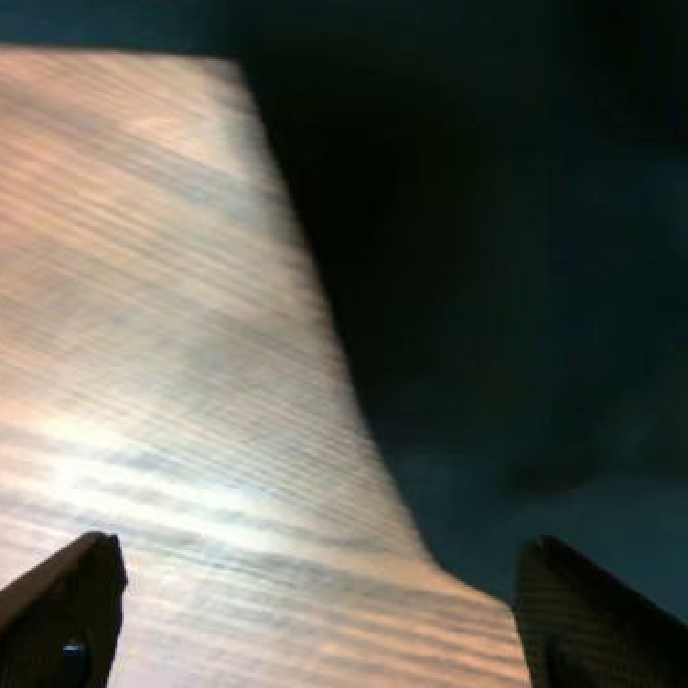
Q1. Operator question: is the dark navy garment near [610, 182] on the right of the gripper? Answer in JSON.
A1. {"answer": true}

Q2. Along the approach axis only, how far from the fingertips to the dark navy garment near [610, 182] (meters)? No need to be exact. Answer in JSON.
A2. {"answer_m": 0.11}

